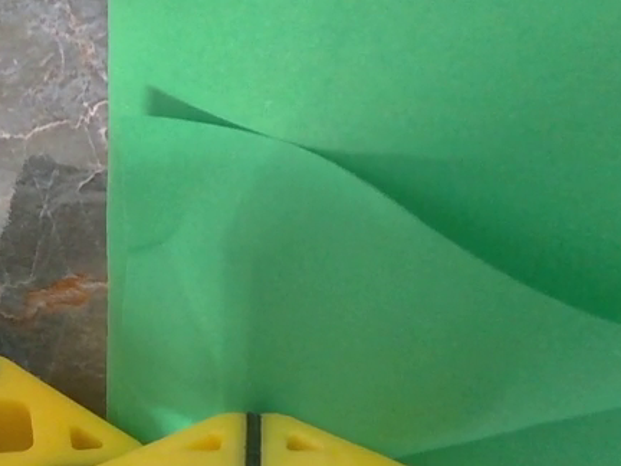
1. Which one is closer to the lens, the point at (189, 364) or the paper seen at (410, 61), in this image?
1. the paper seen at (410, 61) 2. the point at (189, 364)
1
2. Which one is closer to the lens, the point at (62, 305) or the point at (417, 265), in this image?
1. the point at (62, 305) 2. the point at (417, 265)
2
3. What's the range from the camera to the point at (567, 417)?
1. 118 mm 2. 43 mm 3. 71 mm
3
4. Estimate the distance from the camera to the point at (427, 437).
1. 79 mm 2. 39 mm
1
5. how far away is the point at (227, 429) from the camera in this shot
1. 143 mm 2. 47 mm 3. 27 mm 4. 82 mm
4
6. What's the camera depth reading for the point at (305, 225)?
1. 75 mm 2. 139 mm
1
